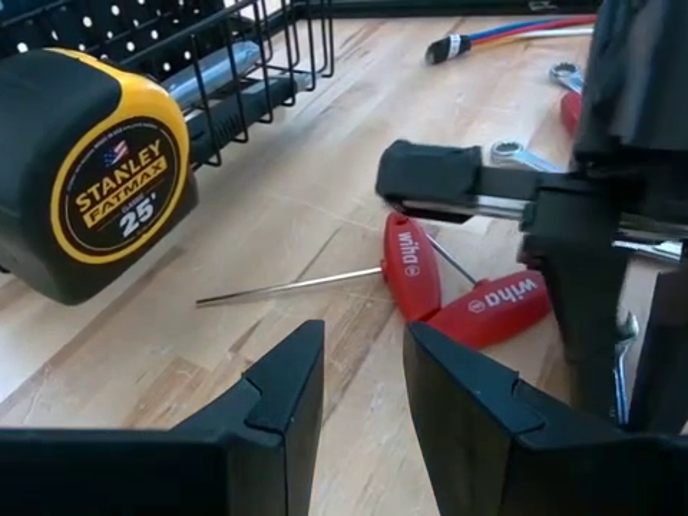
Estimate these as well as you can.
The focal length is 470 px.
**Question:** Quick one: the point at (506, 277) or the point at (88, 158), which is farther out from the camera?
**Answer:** point at (506, 277)

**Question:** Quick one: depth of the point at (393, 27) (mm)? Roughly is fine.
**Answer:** 560

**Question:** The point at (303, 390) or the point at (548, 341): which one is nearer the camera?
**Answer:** point at (303, 390)

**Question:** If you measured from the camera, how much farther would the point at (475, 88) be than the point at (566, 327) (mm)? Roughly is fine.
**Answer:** 243

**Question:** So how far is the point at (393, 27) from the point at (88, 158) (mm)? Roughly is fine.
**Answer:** 496

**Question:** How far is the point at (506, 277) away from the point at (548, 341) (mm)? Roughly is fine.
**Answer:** 35

